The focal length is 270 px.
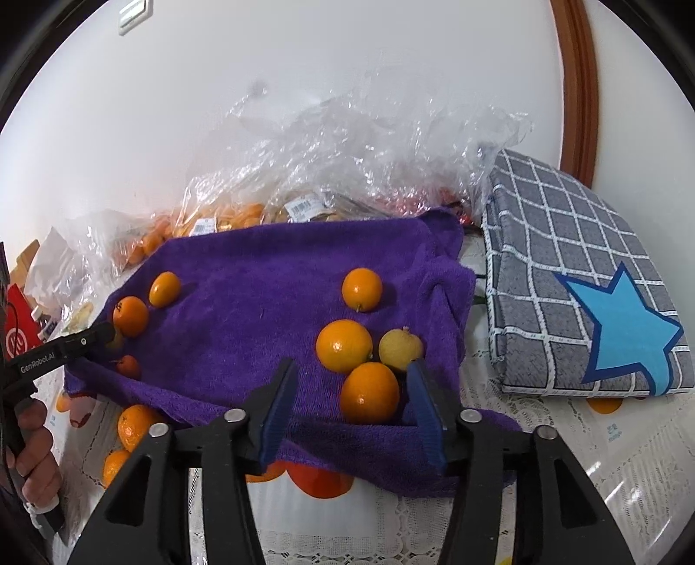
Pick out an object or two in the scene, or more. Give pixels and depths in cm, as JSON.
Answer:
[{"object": "yellow lemon-like fruit", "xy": [401, 348], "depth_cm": 15.1}, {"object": "rounder orange", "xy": [344, 345], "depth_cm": 15.4}, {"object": "orange fruit", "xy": [369, 393], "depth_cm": 12.9}]

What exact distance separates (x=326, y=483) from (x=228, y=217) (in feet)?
1.083

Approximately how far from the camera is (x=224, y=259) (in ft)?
0.943

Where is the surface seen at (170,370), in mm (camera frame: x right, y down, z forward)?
(-148, 61, 177)

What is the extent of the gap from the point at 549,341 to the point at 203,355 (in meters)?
0.256

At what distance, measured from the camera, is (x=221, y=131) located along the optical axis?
30.9cm

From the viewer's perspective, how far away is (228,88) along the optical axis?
304 millimetres

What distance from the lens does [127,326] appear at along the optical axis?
0.632 feet

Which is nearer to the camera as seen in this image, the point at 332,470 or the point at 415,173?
the point at 332,470

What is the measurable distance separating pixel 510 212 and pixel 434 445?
228 millimetres

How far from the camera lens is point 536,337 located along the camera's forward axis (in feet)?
0.482

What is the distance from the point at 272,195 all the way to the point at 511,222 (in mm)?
295

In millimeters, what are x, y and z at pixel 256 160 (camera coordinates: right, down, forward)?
(-141, -198, 343)

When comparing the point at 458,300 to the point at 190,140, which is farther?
the point at 190,140

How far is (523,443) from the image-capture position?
0.061m

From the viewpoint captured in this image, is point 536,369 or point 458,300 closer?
point 536,369

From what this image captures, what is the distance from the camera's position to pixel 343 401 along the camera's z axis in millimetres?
134

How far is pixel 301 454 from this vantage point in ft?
0.387
